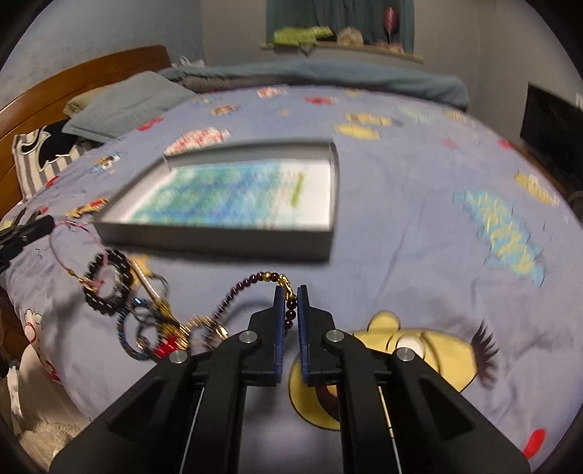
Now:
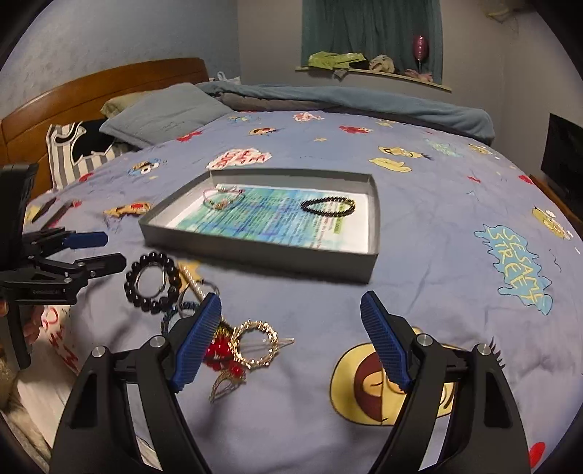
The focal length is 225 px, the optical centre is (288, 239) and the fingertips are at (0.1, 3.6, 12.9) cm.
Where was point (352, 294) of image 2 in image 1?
[309, 276]
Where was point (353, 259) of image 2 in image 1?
[307, 237]
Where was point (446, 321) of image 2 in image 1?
[426, 301]
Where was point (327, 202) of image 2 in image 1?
[284, 174]
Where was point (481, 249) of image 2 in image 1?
[462, 216]
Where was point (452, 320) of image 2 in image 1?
[433, 300]
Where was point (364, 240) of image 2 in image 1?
[324, 211]
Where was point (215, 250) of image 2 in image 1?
[165, 240]
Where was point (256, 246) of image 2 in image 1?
[204, 232]
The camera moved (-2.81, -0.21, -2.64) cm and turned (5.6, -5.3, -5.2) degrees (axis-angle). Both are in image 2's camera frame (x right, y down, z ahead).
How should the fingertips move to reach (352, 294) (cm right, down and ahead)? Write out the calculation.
Same point in image 1: (309, 276)
Lens distortion: too large to triangulate
Estimated depth ~ 18.6 cm
Right of the camera ~ 5.6 cm
Down from the camera ~ 4.8 cm
From the fingertips = (right, down, depth) - fingertips = (5.6, 4.8, 18.6) - (0.1, 3.6, 12.9) = (5.5, 1.2, 5.7) cm
Between the fingers? no
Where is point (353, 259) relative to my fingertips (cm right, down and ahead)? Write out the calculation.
Same point in image 1: (307, 237)
Lens distortion: too large to triangulate
Estimated depth ~ 18.2 cm
Right of the camera ~ 5.4 cm
Down from the camera ~ 1.7 cm
From the fingertips = (right, down, depth) - fingertips = (5.4, 1.7, 18.2) - (0.1, 3.6, 12.9) = (5.3, -1.9, 5.3) cm
Between the fingers? no
